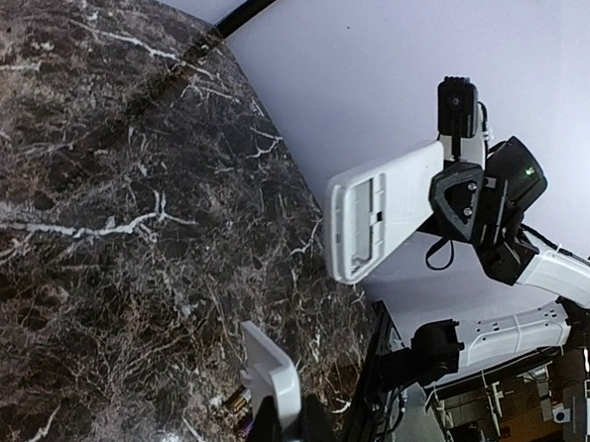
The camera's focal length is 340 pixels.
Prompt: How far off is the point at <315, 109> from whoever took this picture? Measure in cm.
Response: 69.3

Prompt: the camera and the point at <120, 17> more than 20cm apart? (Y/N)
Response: Y.

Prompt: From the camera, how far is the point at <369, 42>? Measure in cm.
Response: 62.6

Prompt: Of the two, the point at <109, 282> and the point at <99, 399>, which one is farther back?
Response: point at <109, 282>

